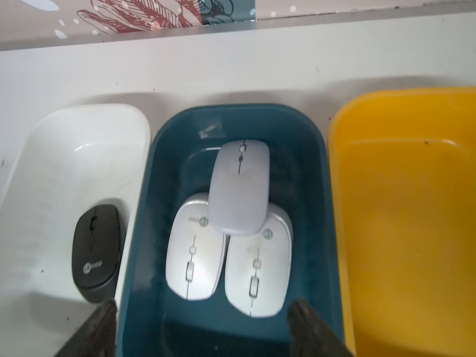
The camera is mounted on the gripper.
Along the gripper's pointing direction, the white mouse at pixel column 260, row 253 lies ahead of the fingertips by 11 centimetres.
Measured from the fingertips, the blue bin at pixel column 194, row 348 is 18 centimetres away.
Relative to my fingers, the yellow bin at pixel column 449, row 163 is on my right.
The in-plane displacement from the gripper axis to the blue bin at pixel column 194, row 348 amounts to 1 centimetre left and 16 centimetres down.
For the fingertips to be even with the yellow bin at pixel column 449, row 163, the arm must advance 17 centimetres.
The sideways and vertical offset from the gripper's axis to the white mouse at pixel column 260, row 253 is 5 centimetres right and 8 centimetres down.
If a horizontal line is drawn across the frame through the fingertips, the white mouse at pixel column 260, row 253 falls above it.
